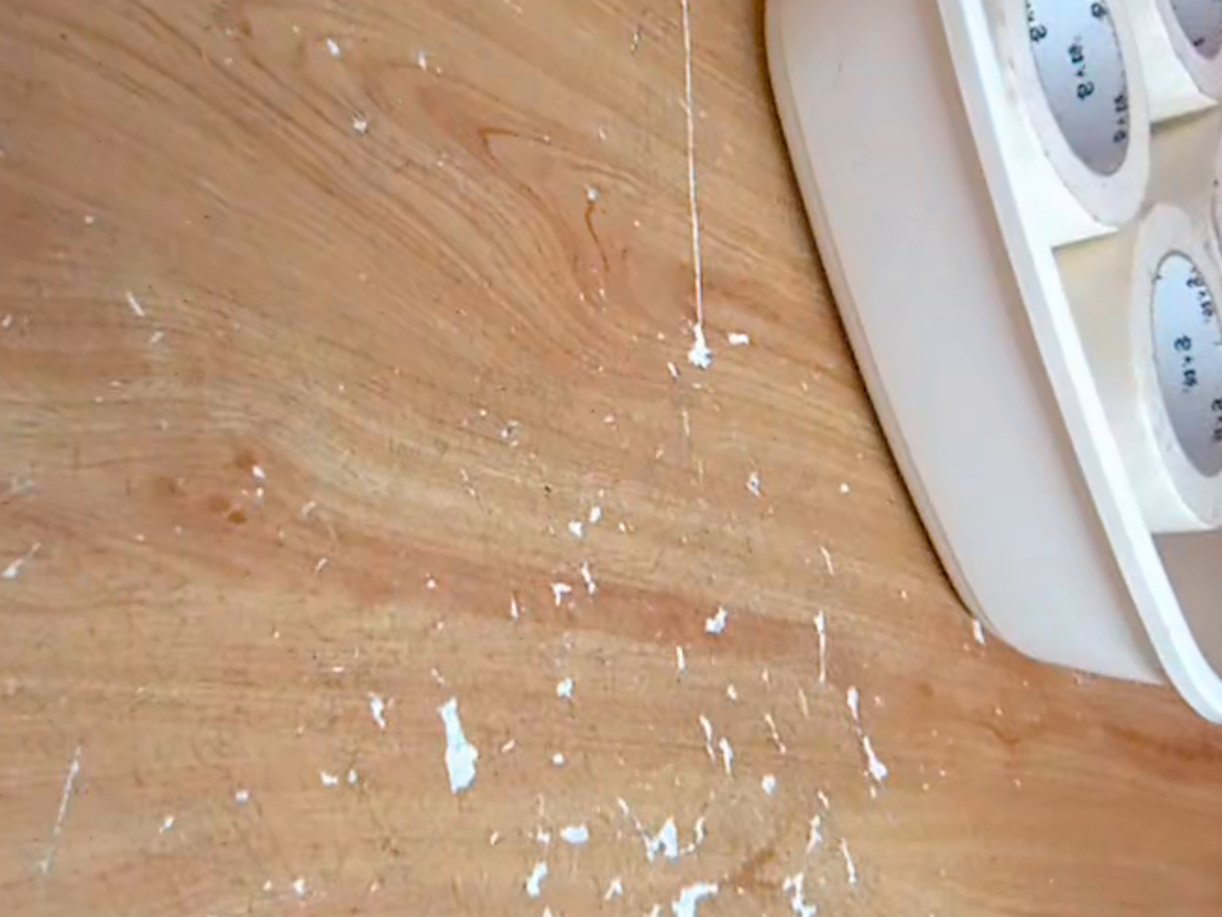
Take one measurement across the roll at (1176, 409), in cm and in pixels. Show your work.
Actual size ≈ 10.7 cm
Edges: (1126, 232), (1211, 528)
Size in pixels = √((1211 − 1126)² + (528 − 232)²) = 308 px
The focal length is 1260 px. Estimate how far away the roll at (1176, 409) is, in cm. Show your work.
Distance = focal length × actual size ÷ size in pixels = 1260 × 10.7 ÷ 308 = 43.8 cm
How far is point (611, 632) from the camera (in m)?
0.339
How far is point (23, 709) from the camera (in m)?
0.229
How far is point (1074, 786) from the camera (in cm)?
51.7
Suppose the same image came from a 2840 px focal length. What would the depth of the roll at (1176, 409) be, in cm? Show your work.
Distance = focal length × actual size ÷ size in pixels = 2840 × 10.7 ÷ 308 = 98.7 cm
